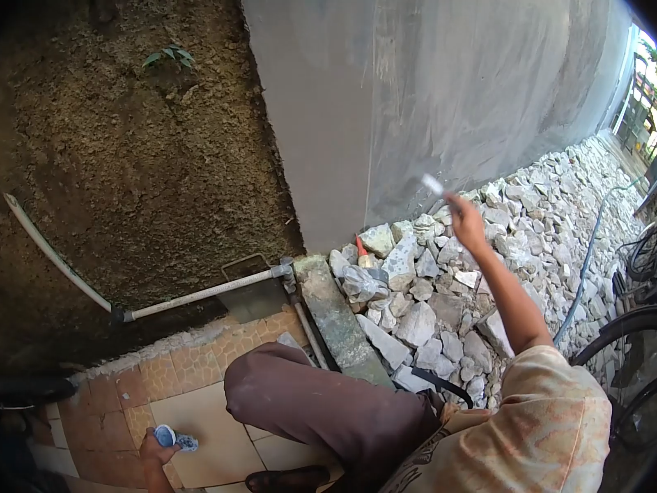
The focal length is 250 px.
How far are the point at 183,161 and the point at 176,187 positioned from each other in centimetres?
5.7

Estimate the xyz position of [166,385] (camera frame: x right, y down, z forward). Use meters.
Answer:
(-0.641, 0.550, 0.734)

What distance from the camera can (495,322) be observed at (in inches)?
23.37

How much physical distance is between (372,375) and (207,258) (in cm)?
52.5

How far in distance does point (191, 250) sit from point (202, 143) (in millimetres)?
281

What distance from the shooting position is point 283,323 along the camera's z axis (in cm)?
87.9

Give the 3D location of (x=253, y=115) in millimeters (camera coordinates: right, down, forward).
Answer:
(-122, -216, 363)

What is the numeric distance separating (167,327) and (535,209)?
5.441 feet

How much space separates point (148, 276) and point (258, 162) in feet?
1.325

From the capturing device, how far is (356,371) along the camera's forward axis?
0.611 metres

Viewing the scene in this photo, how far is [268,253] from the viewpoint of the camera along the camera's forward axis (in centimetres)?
68.0

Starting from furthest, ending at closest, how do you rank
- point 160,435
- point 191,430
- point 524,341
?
1. point 191,430
2. point 160,435
3. point 524,341

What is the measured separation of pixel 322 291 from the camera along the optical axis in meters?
0.719

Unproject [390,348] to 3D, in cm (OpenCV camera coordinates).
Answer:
(16.7, 27.4, 62.4)

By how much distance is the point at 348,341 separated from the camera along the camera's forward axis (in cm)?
65.1

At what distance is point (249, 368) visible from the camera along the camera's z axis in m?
0.309

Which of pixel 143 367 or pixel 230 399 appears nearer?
pixel 230 399

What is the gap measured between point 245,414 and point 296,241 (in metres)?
0.478

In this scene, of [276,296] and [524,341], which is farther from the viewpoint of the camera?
[276,296]

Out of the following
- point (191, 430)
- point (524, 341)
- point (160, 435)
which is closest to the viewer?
point (524, 341)

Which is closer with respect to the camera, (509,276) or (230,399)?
(230,399)

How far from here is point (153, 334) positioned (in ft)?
2.444

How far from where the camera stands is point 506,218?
34.23 inches
